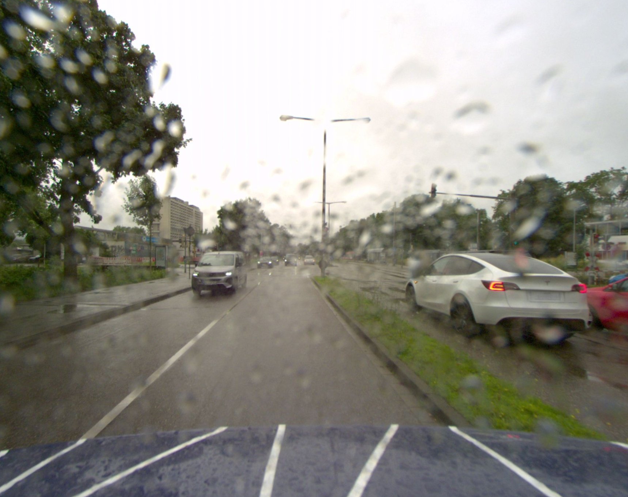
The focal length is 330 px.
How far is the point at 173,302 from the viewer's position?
11.9 metres

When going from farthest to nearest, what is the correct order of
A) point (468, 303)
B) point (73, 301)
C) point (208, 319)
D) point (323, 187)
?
point (323, 187), point (73, 301), point (208, 319), point (468, 303)

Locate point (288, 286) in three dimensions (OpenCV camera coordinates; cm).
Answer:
(-160, 215, 1860)

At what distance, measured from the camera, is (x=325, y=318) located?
873 cm

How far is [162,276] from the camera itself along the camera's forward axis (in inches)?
833

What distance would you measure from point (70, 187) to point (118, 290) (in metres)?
4.96

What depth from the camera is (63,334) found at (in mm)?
6554

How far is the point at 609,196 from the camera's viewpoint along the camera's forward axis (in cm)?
7145

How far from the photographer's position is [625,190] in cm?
6977

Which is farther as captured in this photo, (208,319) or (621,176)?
(621,176)

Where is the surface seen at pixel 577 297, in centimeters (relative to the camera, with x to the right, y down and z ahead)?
(395, 76, 551)

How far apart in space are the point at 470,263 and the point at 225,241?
66.6 metres

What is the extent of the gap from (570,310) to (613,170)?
3406 inches

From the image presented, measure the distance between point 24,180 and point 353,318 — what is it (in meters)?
12.5

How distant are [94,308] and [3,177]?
16.1 ft

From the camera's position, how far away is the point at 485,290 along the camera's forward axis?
6007 millimetres

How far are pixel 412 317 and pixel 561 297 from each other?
4.17m

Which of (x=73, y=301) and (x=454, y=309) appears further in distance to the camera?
(x=73, y=301)

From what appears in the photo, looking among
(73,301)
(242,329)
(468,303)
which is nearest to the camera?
(468,303)

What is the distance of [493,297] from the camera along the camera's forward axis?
228 inches

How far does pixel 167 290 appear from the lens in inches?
584

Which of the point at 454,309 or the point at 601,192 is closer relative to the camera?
the point at 454,309

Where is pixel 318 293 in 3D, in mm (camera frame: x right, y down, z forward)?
(71, 1965, 14653)
